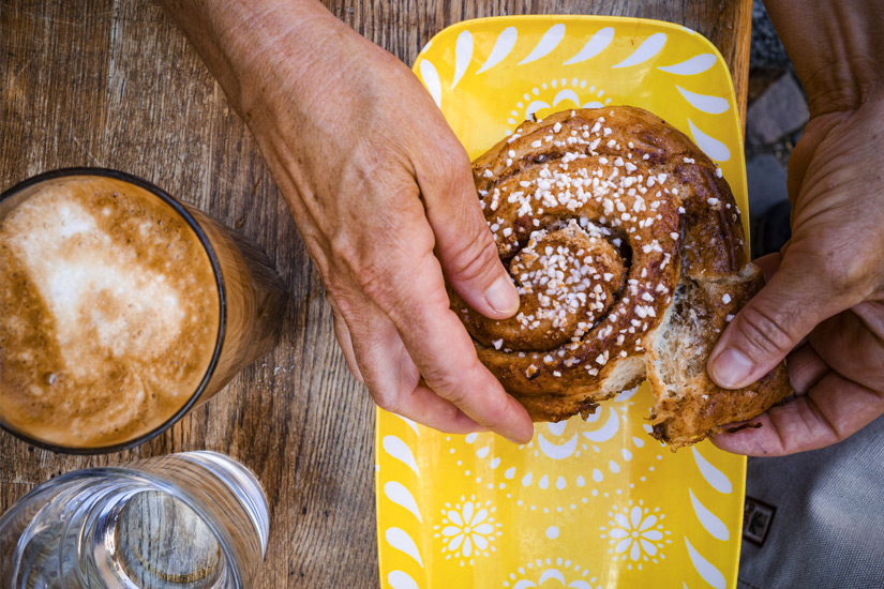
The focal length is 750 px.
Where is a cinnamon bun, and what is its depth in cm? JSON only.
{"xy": [616, 270], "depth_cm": 26.6}
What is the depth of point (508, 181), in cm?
28.2
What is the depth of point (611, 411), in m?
0.317
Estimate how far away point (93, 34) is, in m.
0.334
